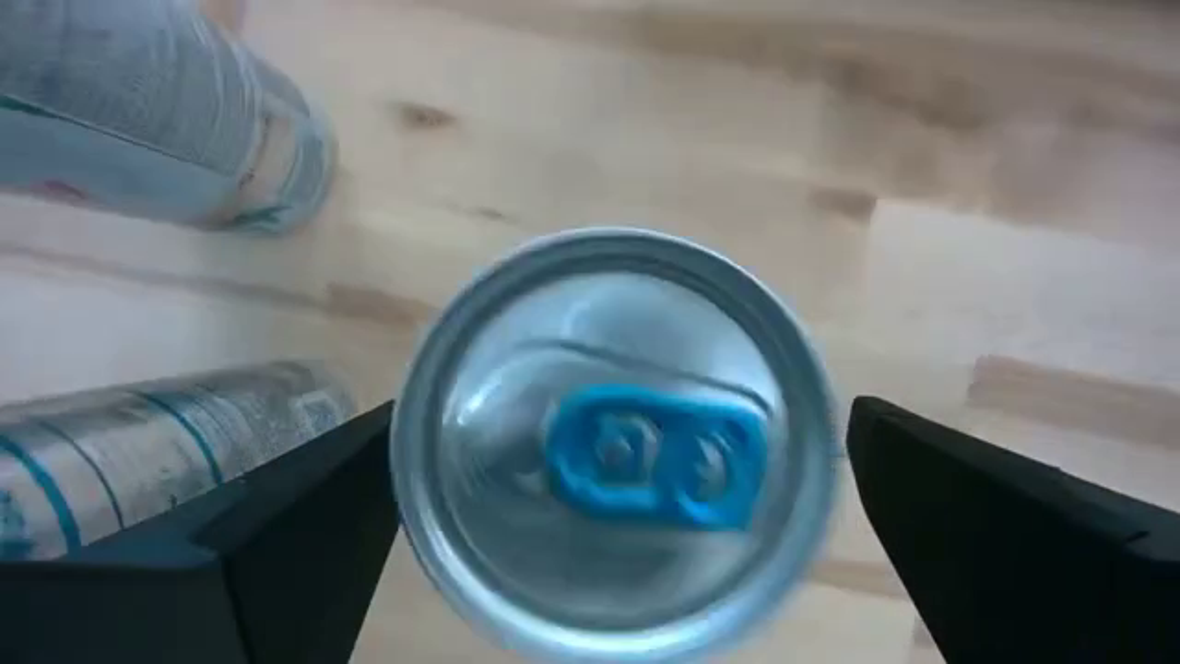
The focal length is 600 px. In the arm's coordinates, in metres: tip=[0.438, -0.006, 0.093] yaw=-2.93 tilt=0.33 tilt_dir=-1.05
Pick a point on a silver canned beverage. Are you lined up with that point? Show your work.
Silver canned beverage: pixel (120, 450)
Going straight down, the gripper lands at: (645, 430)
Offset right in the image ~ -0.099 m
Offset up in the image ~ -0.005 m
Image right, in the arm's axes = (cos(yaw), sin(yaw)) = (cos(-2.93), sin(-2.93)) = (-0.978, -0.210)
Image up, in the arm's axes = (-sin(yaw), cos(yaw)) = (0.210, -0.978)
Move = offset right * image right + offset up * image up = -0.099 * (-0.978, -0.210) + (-0.005) * (0.210, -0.978) = (0.096, 0.026) m
Goal = tip + move = (0.438, -0.006) + (0.096, 0.026) = (0.534, 0.020) m
Length of the move = sqrt(0.096**2 + 0.026**2) = 0.099 m
Lined up (within 0.02 m)? 0.099 >= 0.02, so no
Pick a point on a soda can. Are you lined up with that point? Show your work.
Soda can: pixel (161, 130)
Going straight down, the gripper lands at: (645, 430)
Offset right in the image ~ -0.103 m
Offset up in the image ~ 0.060 m
Image right, in the arm's axes = (cos(yaw), sin(yaw)) = (cos(-2.93), sin(-2.93)) = (-0.978, -0.210)
Image up, in the arm's axes = (-sin(yaw), cos(yaw)) = (0.210, -0.978)
Move = offset right * image right + offset up * image up = -0.103 * (-0.978, -0.210) + 0.060 * (0.210, -0.978) = (0.113, -0.037) m
Goal = tip + move = (0.438, -0.006) + (0.113, -0.037) = (0.551, -0.043) m
Length of the move = sqrt(0.113**2 + (-0.037)**2) = 0.119 m
Lined up (within 0.02 m)? 0.119 >= 0.02, so no
